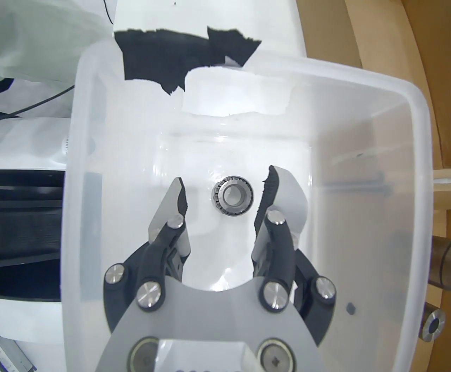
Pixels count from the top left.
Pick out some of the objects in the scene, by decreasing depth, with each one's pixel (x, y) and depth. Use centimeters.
translucent plastic bin: [357, 142], 13.3 cm
black and white device: [277, 320], 5.1 cm

